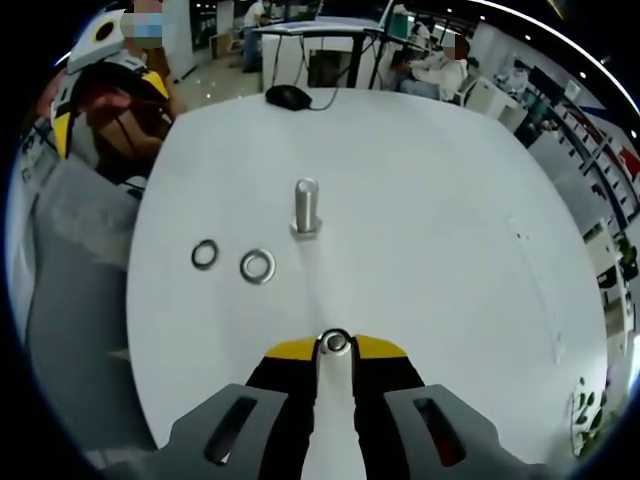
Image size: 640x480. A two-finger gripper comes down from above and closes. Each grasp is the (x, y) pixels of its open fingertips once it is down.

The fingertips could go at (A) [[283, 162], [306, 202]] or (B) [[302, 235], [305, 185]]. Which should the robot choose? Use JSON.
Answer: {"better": "B", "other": "finger_hits_object"}

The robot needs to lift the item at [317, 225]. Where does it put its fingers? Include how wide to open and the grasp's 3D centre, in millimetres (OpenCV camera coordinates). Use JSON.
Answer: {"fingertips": [[284, 212], [327, 203]], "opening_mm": 42, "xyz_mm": [-19, -33, 194]}

